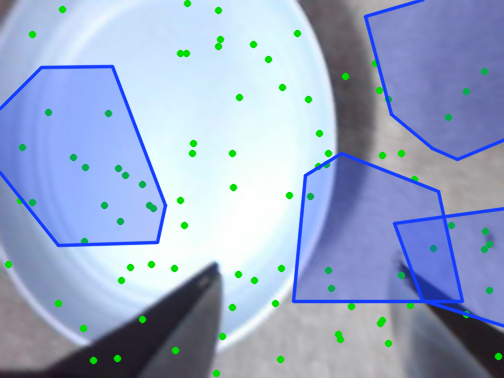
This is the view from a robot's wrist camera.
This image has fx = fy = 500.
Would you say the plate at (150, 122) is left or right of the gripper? left
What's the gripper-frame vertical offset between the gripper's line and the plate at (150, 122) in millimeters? up 3
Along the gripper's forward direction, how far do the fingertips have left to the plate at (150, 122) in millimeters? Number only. 153
